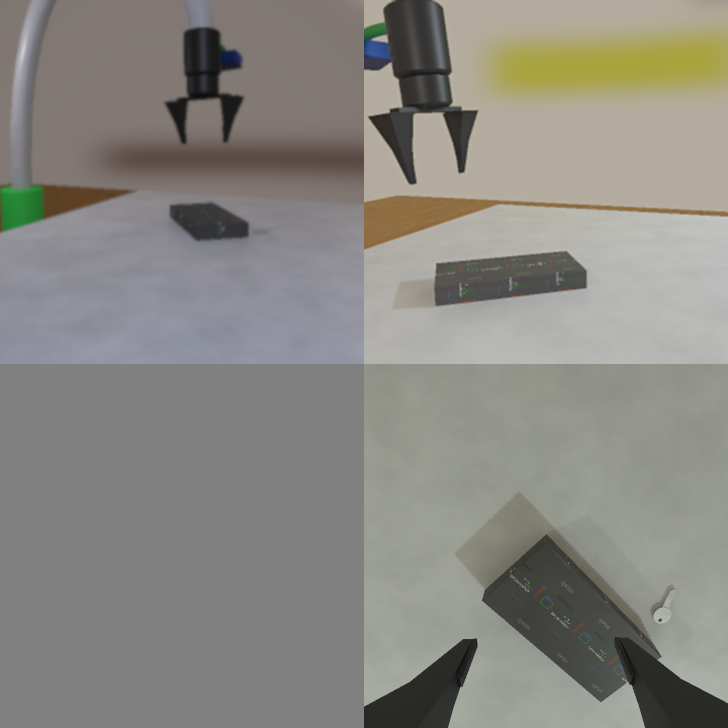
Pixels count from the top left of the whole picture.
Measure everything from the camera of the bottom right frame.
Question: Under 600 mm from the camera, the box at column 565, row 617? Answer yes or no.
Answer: yes

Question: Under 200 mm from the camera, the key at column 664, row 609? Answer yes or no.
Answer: no

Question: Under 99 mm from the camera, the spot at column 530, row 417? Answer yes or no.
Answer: no

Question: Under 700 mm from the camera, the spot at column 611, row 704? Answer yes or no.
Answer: yes

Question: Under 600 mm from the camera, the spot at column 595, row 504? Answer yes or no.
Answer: yes

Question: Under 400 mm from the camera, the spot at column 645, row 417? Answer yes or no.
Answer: yes

